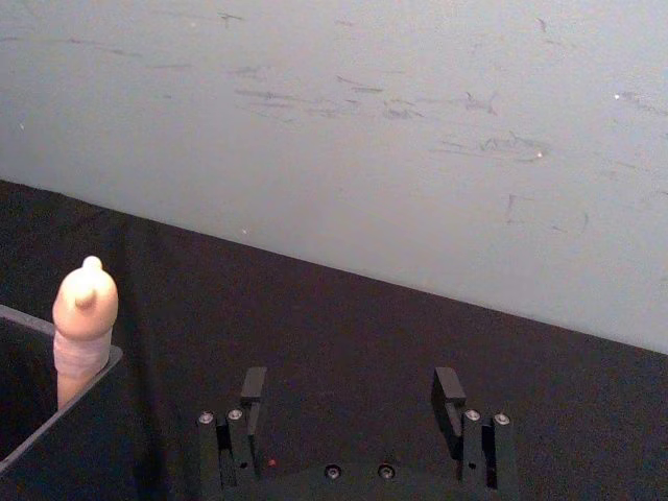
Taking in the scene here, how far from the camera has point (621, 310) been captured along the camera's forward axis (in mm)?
375

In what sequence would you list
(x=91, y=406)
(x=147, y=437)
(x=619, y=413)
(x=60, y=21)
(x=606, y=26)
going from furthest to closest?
(x=60, y=21)
(x=619, y=413)
(x=606, y=26)
(x=147, y=437)
(x=91, y=406)

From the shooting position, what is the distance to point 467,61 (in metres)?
0.32

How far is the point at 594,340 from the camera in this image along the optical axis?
372mm

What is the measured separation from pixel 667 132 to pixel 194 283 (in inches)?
15.76

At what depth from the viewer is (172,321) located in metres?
0.34

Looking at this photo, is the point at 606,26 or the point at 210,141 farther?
the point at 210,141

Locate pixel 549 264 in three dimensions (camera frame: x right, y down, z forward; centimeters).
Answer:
(19.9, 1.3, 37.3)

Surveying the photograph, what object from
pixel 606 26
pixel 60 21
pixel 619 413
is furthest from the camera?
pixel 60 21

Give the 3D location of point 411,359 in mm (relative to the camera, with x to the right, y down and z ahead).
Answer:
(64, 88, 331)

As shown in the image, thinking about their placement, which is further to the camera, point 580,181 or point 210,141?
point 210,141

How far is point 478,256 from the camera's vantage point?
388 mm

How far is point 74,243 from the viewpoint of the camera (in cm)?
41.1

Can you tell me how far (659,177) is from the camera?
31.6 centimetres

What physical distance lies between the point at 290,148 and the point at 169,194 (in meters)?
0.16

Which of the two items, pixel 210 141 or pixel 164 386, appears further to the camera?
pixel 210 141

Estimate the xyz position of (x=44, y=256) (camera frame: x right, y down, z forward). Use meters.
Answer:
(-0.275, 0.005, 0.390)

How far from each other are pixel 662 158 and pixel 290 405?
0.33 m

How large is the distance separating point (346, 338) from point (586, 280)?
0.741 feet

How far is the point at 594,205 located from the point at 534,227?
0.157ft

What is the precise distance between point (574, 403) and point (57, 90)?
0.57m

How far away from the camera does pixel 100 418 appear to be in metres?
0.14

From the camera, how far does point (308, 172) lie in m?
0.40
